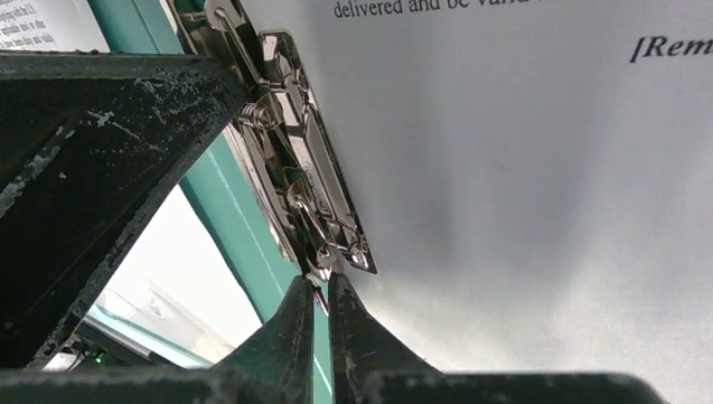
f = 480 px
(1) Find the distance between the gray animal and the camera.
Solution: I'd need a view that shows the gray animal, and this one doesn't.
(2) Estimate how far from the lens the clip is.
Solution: ~11.9 cm
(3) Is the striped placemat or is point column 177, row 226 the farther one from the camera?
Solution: I can't spot any striped placemat.
